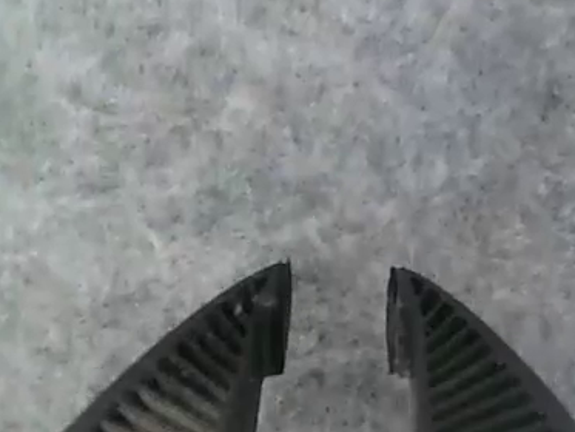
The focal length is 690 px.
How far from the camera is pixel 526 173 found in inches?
5.46

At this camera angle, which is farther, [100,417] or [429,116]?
[429,116]

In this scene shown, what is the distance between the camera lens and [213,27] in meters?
0.139

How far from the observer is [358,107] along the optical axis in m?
0.138

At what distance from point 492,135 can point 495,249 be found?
23 mm

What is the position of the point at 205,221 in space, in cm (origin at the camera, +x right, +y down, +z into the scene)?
(-1.6, 0.1, 13.8)

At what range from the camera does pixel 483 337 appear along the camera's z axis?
108 mm

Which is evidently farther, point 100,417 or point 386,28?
point 386,28

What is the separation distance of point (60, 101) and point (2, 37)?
1.6cm

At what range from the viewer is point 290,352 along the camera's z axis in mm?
138

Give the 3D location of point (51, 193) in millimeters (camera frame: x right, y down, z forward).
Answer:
(-44, -4, 139)

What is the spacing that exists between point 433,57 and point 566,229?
4.5 centimetres

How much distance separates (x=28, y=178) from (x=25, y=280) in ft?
0.063

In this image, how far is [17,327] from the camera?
0.454ft

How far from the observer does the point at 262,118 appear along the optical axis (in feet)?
0.454

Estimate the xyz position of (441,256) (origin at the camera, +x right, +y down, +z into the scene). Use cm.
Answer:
(3.1, 0.8, 13.8)

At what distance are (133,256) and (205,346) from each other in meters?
0.036

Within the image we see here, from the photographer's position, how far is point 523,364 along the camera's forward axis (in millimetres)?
101

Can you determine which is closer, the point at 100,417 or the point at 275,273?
the point at 100,417

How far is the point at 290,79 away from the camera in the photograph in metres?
0.138
